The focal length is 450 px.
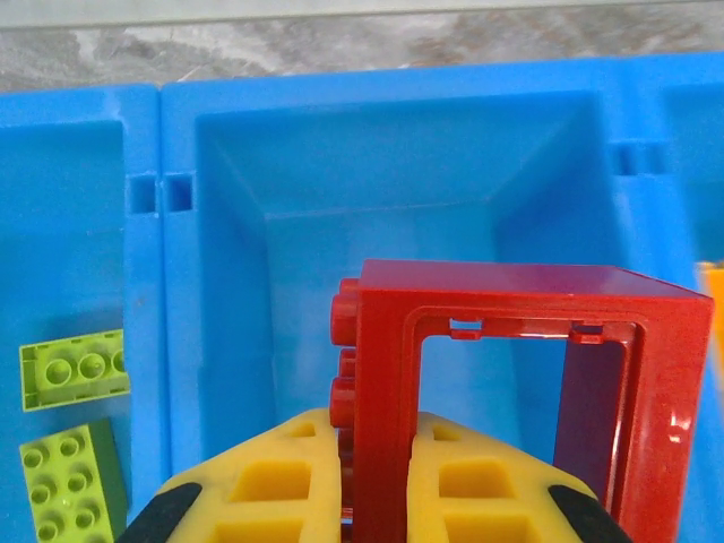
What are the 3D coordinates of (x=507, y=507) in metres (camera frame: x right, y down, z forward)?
(0.018, 0.030, 0.057)

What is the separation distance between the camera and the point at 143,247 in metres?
0.129

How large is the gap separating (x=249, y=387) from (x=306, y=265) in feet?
0.262

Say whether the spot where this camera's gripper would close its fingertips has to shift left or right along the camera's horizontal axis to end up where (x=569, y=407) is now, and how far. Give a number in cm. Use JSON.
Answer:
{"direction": "right", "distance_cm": 4.1}

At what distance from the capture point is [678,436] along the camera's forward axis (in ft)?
0.238

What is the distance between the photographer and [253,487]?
7.0cm

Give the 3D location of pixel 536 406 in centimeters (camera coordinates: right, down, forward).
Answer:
(8.4, 6.7, 21.9)

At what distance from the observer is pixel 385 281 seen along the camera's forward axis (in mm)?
75

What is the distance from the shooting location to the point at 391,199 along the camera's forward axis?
0.738 ft

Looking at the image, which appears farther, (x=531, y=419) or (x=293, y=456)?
(x=531, y=419)

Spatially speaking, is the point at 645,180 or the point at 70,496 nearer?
the point at 645,180

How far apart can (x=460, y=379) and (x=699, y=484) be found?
117mm

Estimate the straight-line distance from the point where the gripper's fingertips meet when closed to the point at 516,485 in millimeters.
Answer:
36

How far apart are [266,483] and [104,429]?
0.188 meters

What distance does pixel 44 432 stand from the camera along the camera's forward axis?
0.221 m

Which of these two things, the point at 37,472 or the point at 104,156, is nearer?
the point at 104,156

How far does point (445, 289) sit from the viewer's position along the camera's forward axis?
71 millimetres

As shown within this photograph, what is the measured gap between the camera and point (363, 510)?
7.7 cm

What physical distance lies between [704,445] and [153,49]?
0.321 meters

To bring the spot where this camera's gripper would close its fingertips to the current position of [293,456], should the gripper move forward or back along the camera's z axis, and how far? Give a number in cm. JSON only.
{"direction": "back", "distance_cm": 2.2}

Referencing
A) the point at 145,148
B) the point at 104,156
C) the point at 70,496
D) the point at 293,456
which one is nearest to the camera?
the point at 293,456

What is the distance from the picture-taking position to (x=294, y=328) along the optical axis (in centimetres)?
23.3

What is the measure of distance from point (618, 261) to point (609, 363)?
80 mm

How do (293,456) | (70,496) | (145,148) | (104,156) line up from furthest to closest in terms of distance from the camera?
(70,496) > (104,156) > (145,148) > (293,456)

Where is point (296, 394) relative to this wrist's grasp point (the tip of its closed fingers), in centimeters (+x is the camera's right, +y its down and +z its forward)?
(-3.8, 2.8, 13.5)

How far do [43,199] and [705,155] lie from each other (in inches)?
11.66

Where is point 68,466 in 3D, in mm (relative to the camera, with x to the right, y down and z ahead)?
(-137, 89, 201)
